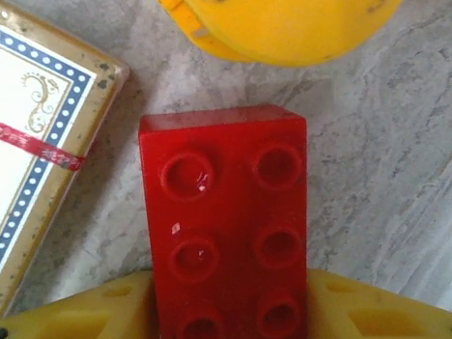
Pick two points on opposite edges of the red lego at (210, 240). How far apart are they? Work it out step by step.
Real span ≈ 3.1 cm
Edge pixels: (151, 240), (305, 240)
Apparent span = 305 − 151 = 154 px
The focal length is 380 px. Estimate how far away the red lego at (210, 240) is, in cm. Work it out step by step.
Depth = focal length × real span ÷ apparent span = 380 × 3.1 ÷ 154 = 7.6 cm
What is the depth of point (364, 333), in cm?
7.2
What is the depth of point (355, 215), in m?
0.101
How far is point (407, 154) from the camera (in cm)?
9.9
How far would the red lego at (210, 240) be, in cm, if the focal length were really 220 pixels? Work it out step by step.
Depth = focal length × real span ÷ apparent span = 220 × 3.1 ÷ 154 = 4.4 cm
